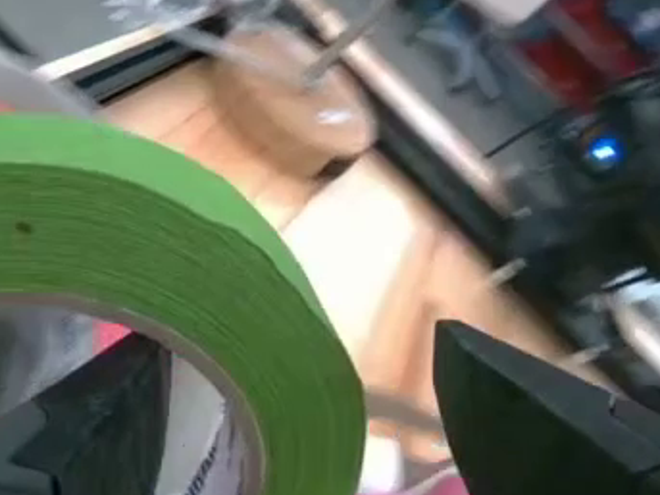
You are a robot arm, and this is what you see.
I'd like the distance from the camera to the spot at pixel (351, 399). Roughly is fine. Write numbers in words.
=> ten centimetres
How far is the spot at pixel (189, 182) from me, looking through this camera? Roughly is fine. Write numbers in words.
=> nine centimetres
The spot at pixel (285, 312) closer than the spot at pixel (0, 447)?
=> nope
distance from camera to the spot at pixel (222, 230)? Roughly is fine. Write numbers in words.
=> eight centimetres
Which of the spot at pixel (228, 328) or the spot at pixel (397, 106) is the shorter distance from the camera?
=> the spot at pixel (228, 328)
